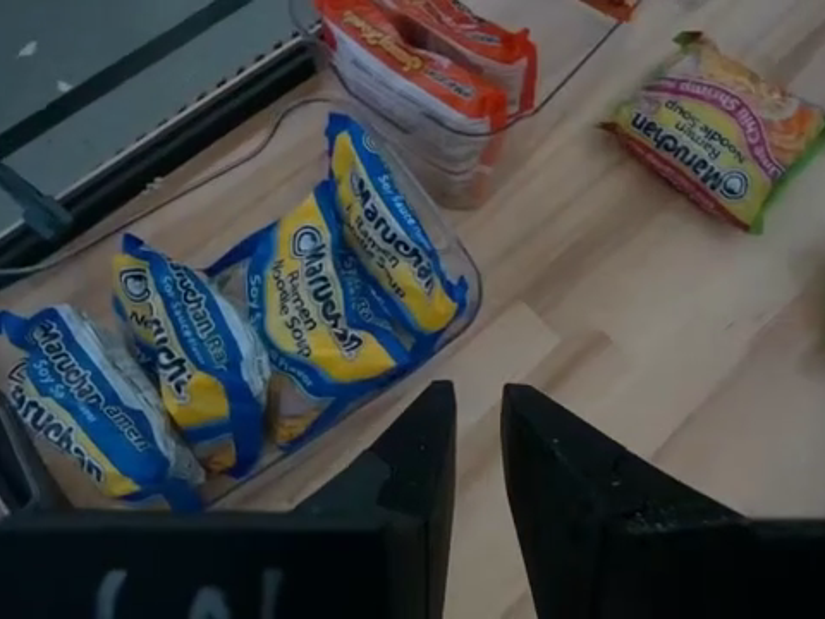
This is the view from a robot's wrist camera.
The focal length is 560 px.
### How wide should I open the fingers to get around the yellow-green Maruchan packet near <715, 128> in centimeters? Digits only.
12.3

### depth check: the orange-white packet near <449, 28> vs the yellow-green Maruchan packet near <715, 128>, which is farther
yellow-green Maruchan packet

